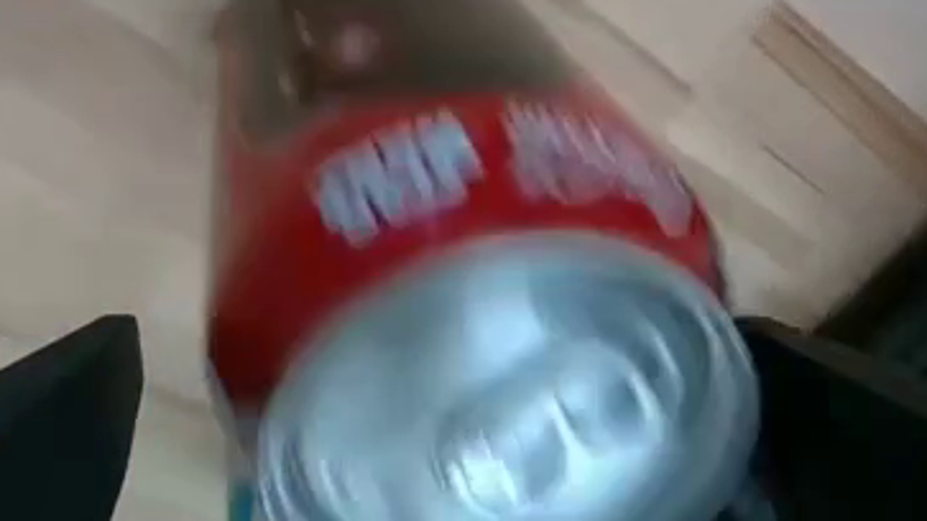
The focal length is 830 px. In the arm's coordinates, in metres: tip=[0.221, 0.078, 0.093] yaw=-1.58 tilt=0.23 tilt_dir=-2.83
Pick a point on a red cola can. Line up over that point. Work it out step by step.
Red cola can: at (478, 361)
Spot straight below the gripper: (455, 358)
Offset right in the image: about -0.001 m
Offset up in the image: about 0.017 m
Image right, in the arm's axes = (cos(yaw), sin(yaw)) = (cos(-1.58), sin(-1.58)) = (-0.009, -1.000)
Image up, in the arm's axes = (-sin(yaw), cos(yaw)) = (1.000, -0.009)
Move = offset right * image right + offset up * image up = -0.001 * (-0.009, -1.000) + 0.017 * (1.000, -0.009) = (0.017, 0.001) m
Goal = tip + move = (0.221, 0.078) + (0.017, 0.001) = (0.238, 0.079) m
Length of the move = sqrt(0.017^2 + 0.001^2) = 0.017 m
Lined up before moving (within 0.02 m)? 0.017 < 0.02, so yes
